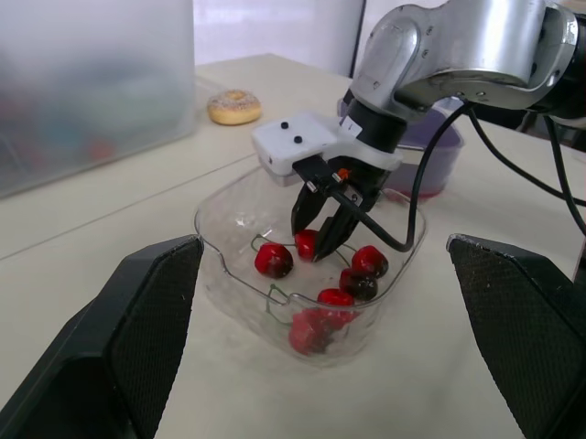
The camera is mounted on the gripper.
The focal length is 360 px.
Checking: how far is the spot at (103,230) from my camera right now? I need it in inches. 13.8 in
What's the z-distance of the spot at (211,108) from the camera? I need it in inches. 22.3 in
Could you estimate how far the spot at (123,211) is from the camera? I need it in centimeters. 37.6 cm
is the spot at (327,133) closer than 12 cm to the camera No
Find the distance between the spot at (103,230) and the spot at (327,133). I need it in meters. 0.245 m
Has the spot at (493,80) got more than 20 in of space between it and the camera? No
